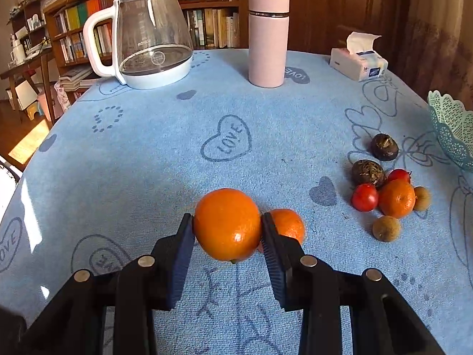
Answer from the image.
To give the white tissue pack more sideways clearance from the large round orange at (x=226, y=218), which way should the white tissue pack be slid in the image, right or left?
Right.

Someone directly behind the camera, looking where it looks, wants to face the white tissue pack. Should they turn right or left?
Right.

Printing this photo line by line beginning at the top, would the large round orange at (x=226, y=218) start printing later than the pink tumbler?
Yes.

